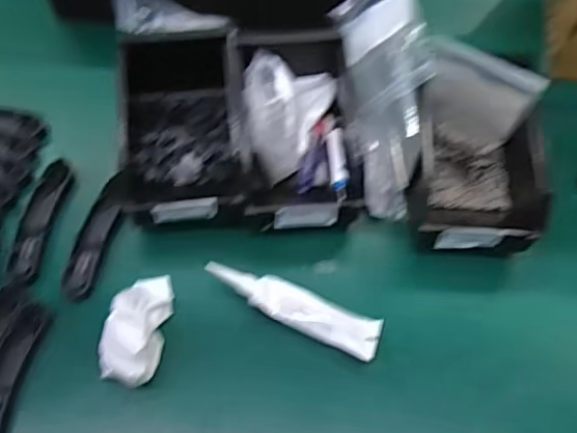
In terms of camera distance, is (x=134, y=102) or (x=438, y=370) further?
(x=134, y=102)

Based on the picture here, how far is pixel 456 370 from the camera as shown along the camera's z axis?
1.648 ft

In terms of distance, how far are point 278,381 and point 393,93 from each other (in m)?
0.27

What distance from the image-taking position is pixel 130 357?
45.6 cm

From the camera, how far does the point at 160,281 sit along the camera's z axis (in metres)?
0.52

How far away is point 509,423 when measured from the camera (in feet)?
1.57

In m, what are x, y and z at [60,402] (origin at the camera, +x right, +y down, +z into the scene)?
(-0.186, 0.152, 0.479)

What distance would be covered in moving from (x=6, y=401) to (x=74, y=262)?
4.95 inches

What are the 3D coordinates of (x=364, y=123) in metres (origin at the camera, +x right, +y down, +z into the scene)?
(0.069, -0.085, 0.557)

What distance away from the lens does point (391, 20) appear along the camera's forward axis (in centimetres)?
56.1

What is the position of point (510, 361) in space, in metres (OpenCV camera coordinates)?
(0.187, 0.123, 0.509)

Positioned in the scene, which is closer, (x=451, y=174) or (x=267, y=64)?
(x=267, y=64)

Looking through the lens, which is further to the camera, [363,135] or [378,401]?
[363,135]

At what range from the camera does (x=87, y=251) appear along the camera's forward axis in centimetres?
52.5

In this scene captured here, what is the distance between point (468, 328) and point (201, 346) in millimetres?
232

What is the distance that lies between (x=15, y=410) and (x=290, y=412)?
0.22 m

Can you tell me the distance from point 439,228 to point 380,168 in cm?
7.9

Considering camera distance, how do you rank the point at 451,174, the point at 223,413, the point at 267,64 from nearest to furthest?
the point at 223,413 < the point at 267,64 < the point at 451,174

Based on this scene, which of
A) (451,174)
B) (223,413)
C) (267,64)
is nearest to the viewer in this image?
(223,413)

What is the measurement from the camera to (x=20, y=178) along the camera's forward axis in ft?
1.84

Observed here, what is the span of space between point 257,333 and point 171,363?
0.08 m

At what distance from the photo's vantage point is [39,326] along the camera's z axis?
1.656ft

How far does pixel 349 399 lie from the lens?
18.91 inches
